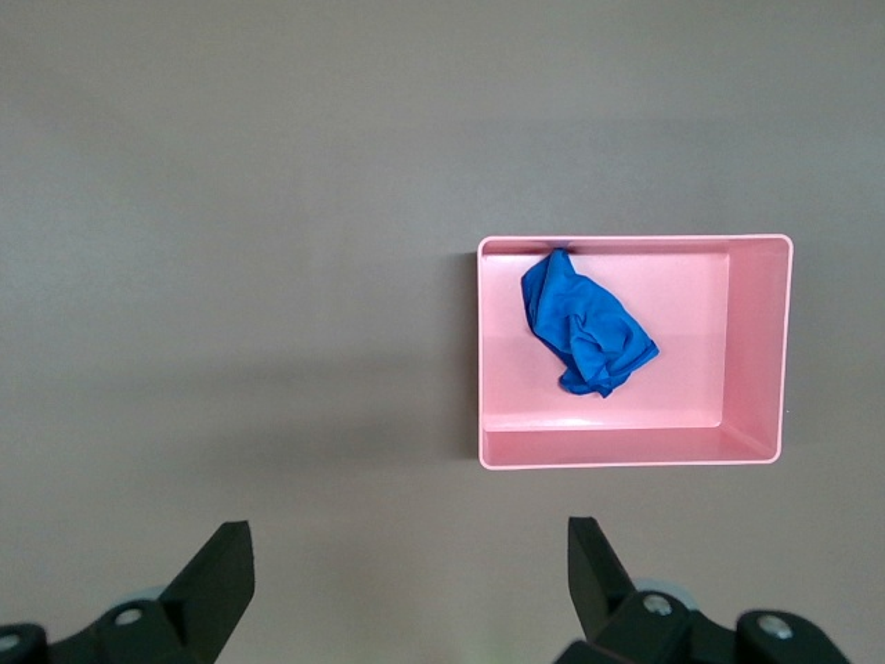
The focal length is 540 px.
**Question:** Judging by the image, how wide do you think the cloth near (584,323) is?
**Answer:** It's about 95 mm across.

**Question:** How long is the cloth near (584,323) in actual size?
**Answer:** Around 169 mm long.

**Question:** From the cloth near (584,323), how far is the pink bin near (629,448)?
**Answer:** Close to 154 mm.

